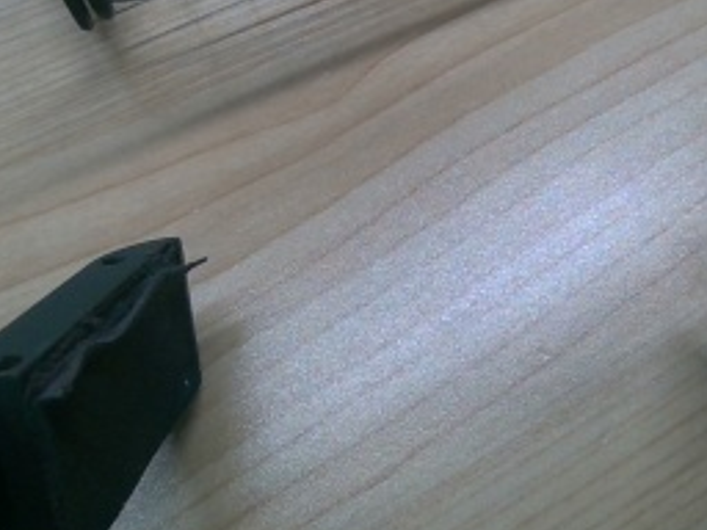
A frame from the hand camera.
the spot at x=189, y=338 vs the spot at x=84, y=23 farther ... the spot at x=84, y=23
the spot at x=17, y=346 vs the spot at x=647, y=362 farther ... the spot at x=647, y=362
the spot at x=128, y=445 vs the spot at x=291, y=241 farther ... the spot at x=291, y=241
